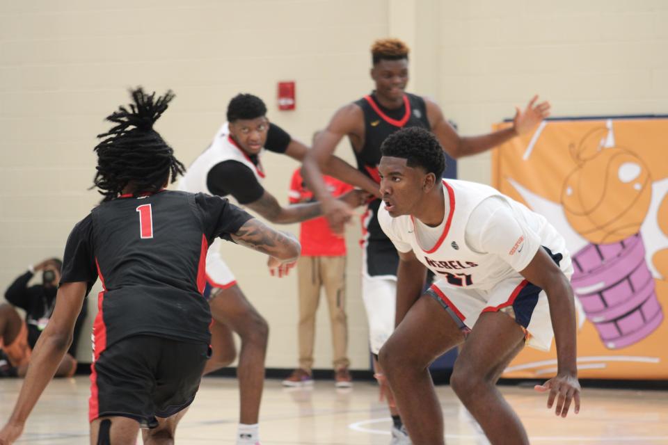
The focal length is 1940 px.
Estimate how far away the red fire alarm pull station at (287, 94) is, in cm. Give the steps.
Endpoints: (286, 80), (286, 111)
Actual span ≈ 29.1 cm
Span in pixels = 111 - 80 = 31 px
Depth = focal length · actual span / span in pixels = 1940 · 29.1 / 31 = 1821.1 cm
